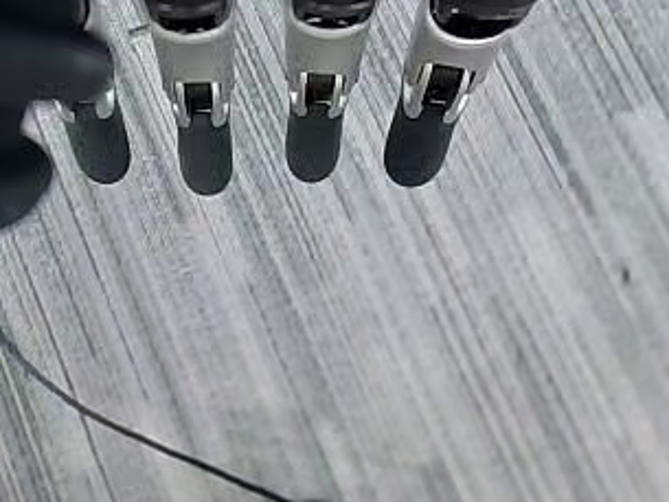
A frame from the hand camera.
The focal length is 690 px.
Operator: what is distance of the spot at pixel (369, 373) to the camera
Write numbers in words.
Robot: Sixty-five centimetres
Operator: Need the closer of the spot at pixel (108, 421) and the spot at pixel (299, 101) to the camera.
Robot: The spot at pixel (299, 101)
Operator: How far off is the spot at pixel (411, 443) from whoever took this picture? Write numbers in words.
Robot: Sixty-four centimetres
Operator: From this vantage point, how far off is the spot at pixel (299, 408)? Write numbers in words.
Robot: Sixty-three centimetres
